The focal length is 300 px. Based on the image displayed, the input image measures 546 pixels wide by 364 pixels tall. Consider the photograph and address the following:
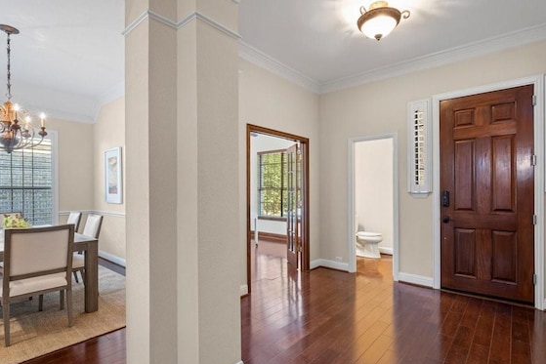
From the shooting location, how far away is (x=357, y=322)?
2.76m

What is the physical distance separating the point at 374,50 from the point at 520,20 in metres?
1.39

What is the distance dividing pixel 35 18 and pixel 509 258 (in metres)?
5.50

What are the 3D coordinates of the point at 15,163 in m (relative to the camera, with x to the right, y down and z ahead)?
(-4.30, -0.30, 5.08)

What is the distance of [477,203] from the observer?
3382 millimetres

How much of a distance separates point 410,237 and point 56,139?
6.12 meters

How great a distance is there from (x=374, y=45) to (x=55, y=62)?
4.14m

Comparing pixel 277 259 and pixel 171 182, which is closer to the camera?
pixel 171 182

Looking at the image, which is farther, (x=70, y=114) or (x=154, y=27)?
(x=70, y=114)

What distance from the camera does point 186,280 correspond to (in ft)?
5.87

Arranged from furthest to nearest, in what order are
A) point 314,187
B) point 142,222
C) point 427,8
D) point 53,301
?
point 314,187, point 53,301, point 427,8, point 142,222

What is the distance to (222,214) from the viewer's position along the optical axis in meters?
1.87

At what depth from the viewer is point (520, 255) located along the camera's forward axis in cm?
312

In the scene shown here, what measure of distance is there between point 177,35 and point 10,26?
8.27ft

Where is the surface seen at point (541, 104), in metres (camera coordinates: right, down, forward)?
(2.77, -0.79, 3.01)

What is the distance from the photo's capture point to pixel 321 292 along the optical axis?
3.60m

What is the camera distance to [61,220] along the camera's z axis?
544 cm

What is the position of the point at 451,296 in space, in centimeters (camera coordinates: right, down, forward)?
(212, 136, 341)

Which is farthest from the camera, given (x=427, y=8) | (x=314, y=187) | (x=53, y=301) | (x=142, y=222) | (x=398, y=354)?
(x=314, y=187)

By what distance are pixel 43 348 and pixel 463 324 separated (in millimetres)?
3630

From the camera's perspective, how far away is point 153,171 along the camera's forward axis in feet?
5.78

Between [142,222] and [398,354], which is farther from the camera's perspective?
[398,354]

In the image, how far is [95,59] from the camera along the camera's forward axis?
398 cm
